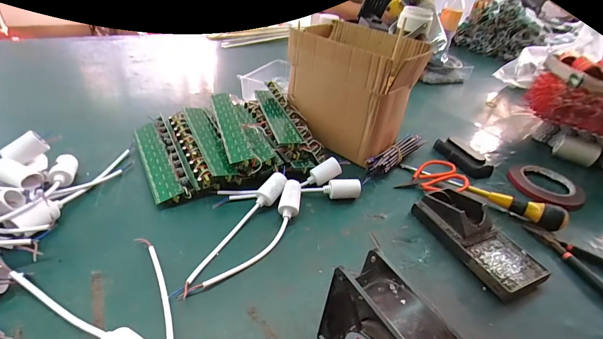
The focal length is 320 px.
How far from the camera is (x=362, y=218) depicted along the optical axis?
45.3 cm

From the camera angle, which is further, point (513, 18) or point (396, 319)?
point (513, 18)

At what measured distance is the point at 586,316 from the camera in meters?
0.353

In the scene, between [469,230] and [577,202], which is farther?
[577,202]

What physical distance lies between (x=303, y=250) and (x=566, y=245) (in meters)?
0.360

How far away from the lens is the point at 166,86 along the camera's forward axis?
740mm

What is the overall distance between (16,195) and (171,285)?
0.217 m

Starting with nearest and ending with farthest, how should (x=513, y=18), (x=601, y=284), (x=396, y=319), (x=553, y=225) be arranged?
(x=396, y=319) < (x=601, y=284) < (x=553, y=225) < (x=513, y=18)

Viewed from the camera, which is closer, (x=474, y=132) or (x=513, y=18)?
(x=474, y=132)

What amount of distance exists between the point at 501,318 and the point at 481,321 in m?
0.025

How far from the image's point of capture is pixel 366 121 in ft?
1.634

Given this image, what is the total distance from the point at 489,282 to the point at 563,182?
0.314m

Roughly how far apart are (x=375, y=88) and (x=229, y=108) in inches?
9.81

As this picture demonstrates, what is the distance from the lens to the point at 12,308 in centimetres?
30.0

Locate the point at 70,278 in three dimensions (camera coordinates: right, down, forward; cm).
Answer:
(-24.3, 11.4, 33.3)

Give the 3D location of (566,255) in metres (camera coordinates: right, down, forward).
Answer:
(0.352, 0.114, 0.419)

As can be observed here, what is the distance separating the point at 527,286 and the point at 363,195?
22.9cm

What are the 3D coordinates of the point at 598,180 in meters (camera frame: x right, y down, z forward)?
(0.565, 0.020, 0.601)

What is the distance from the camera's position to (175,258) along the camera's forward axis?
0.361m

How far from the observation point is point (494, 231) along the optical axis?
43.0 cm

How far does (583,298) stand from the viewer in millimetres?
373

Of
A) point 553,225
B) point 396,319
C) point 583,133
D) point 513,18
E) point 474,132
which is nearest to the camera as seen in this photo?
point 396,319

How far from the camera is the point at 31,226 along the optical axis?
352 millimetres
